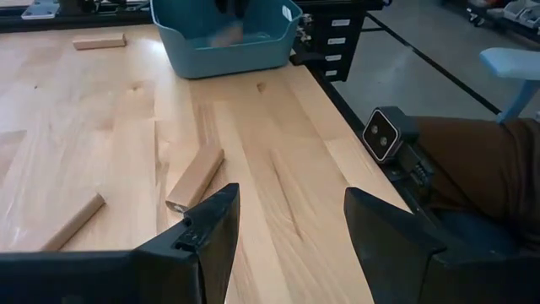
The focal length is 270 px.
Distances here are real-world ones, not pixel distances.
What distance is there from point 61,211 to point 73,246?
0.125 feet

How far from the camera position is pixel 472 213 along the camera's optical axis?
0.607 meters

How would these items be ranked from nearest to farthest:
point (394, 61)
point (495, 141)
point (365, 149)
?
point (365, 149) → point (495, 141) → point (394, 61)

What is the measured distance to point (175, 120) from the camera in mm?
335

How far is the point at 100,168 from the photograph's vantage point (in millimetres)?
278

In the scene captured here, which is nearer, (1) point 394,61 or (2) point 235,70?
(2) point 235,70

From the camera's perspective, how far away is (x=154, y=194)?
0.852 feet

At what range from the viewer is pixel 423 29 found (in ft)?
8.277

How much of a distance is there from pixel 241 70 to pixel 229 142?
0.481ft

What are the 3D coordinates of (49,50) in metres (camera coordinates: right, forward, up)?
(-0.360, 0.437, 0.169)

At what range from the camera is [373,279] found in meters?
0.084

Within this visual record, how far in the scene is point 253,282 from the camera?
20.9 centimetres

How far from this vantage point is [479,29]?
2.594 meters

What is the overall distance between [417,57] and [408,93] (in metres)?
0.582

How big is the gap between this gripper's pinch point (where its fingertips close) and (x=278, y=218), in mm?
145

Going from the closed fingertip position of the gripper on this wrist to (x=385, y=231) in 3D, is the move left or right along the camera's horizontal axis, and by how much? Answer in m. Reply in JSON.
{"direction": "right", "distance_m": 0.021}

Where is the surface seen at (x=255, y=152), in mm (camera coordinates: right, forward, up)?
(-19, 304, 3)

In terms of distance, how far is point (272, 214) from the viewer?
0.251 meters

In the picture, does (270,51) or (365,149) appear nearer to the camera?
(365,149)

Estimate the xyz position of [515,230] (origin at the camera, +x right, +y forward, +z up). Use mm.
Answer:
(503, 560, -158)

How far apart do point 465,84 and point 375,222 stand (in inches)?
90.31

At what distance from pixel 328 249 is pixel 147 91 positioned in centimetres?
31.0

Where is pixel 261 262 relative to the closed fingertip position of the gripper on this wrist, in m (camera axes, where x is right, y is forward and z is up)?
(-0.019, 0.111, -0.068)

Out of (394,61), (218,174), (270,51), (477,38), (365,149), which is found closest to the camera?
(218,174)

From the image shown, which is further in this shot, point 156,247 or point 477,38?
point 477,38

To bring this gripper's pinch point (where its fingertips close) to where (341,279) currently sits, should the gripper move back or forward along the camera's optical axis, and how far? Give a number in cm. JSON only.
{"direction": "forward", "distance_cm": 10.4}

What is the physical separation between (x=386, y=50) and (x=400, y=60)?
0.580ft
